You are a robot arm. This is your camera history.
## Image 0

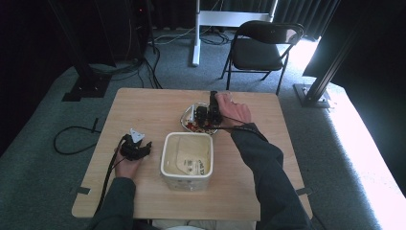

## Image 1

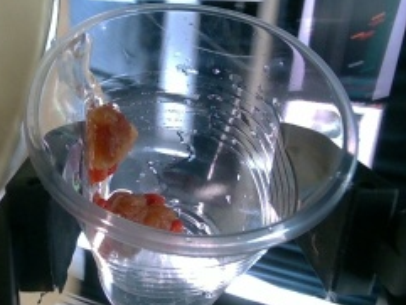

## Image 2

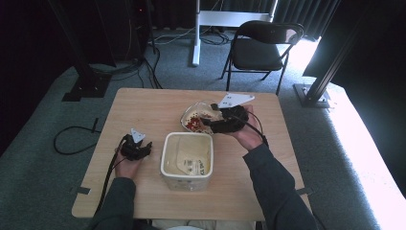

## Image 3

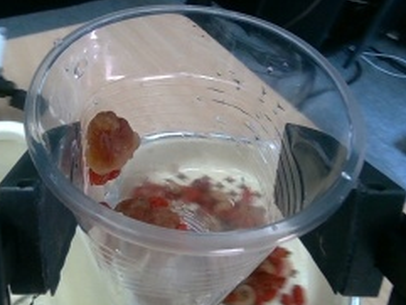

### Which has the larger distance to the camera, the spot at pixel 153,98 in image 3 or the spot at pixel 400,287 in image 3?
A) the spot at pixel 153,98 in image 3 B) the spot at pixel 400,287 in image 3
A) the spot at pixel 153,98 in image 3

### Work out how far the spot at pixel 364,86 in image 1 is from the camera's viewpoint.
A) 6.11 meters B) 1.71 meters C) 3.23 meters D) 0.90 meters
B) 1.71 meters

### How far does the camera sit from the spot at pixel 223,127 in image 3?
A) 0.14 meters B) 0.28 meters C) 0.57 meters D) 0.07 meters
A) 0.14 meters

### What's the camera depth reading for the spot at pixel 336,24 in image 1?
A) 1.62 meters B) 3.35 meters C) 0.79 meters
A) 1.62 meters

